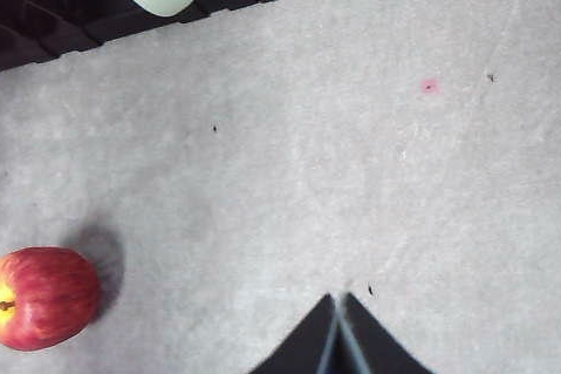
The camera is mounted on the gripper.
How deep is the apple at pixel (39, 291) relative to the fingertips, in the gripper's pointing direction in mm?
198 mm
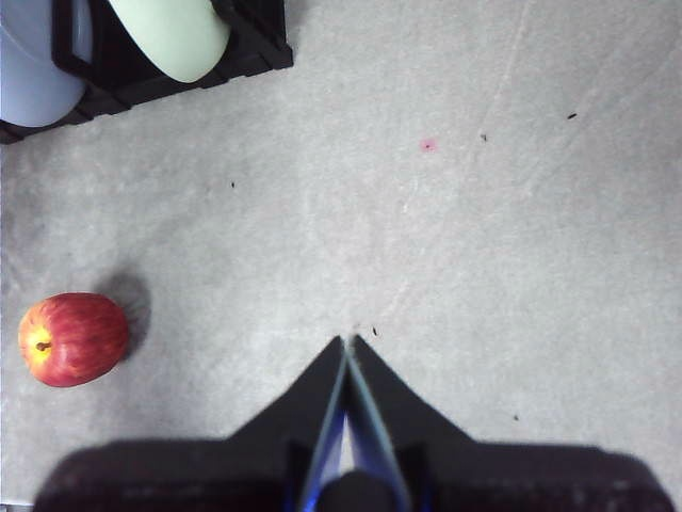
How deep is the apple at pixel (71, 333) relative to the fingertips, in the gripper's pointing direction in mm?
197 mm
